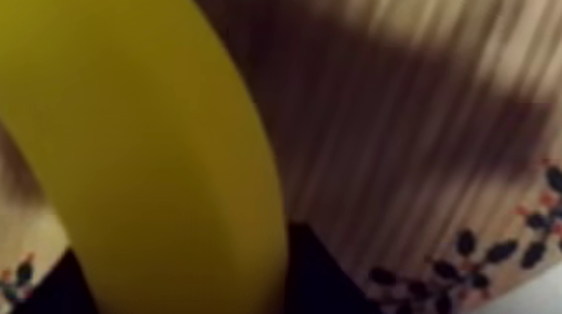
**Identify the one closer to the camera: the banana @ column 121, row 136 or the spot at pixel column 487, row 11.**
The banana @ column 121, row 136, I think.

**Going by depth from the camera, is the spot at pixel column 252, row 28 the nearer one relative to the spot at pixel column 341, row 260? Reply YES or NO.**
YES

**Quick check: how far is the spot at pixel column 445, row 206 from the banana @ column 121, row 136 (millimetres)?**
Close to 89 mm.

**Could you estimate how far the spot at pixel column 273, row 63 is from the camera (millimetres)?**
Roughly 140 mm.

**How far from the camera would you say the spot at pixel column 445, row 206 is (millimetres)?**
The depth is 155 mm.

